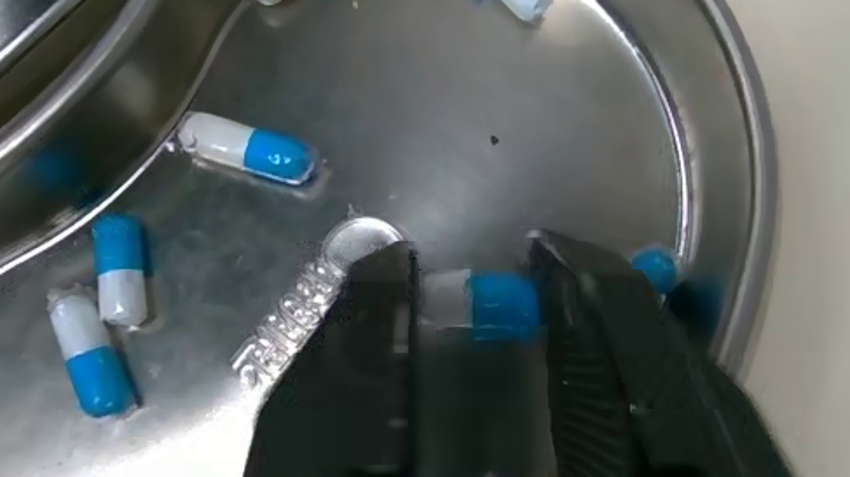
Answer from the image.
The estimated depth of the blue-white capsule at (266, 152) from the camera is 0.117 meters.
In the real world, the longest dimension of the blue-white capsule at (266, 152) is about 0.025 meters.
